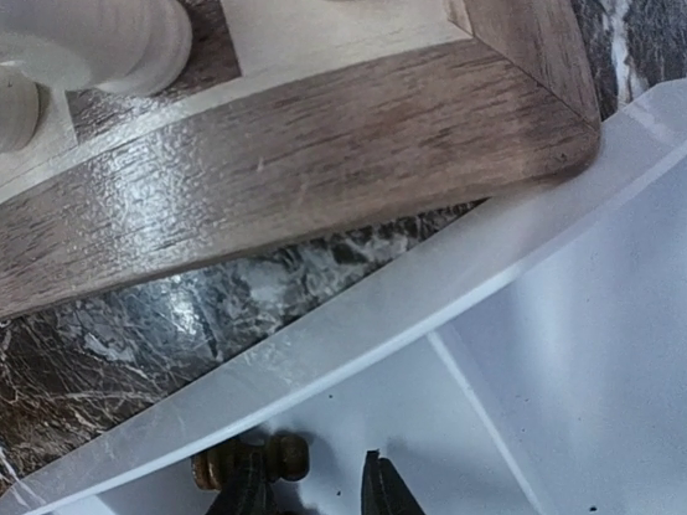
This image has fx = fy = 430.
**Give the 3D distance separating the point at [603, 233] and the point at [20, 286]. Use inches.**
roughly 5 in

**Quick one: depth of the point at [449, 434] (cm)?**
roughly 10 cm

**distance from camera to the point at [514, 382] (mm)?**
roughly 93 mm

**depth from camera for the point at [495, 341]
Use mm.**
roughly 90 mm

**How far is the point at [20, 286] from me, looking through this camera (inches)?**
roughly 3 in

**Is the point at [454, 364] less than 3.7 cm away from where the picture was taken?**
no

